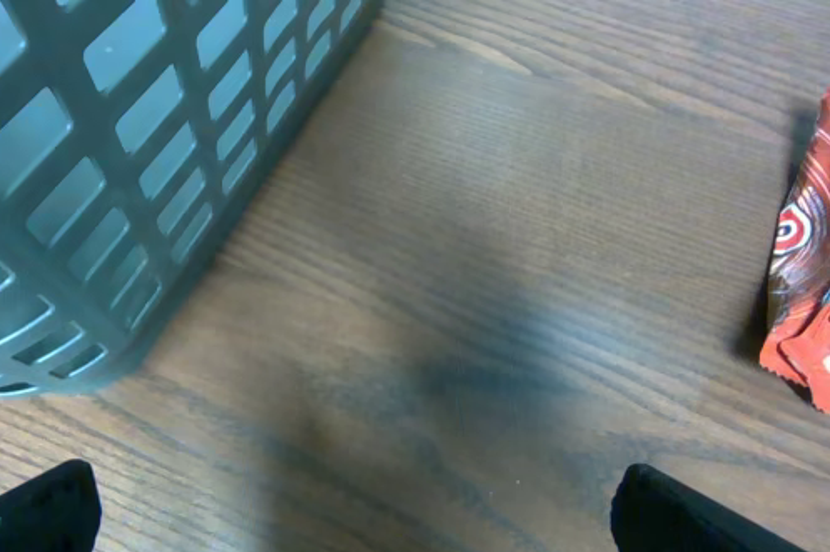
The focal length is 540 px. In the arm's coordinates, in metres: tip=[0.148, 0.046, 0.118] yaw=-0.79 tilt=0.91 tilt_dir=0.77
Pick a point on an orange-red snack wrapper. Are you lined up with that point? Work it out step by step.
Orange-red snack wrapper: at (829, 242)
Going straight down, the gripper lands at: (341, 533)
Error right in the image ≈ 0.216 m
Error up in the image ≈ 0.120 m
Image right, in the arm's axes = (cos(yaw), sin(yaw)) = (cos(-0.79), sin(-0.79)) = (0.704, -0.710)
Image up, in the arm's axes = (-sin(yaw), cos(yaw)) = (0.710, 0.704)
Move = error right * image right + error up * image up = 0.216 * (0.704, -0.710) + 0.120 * (0.710, 0.704) = (0.237, -0.069) m
New position = tip + move = (0.148, 0.046) + (0.237, -0.069) = (0.385, -0.023) m
Length of the move = sqrt(0.237^2 + (-0.069)^2) = 0.247 m
Lined up (within 0.02 m)? 0.247 >= 0.02, so no
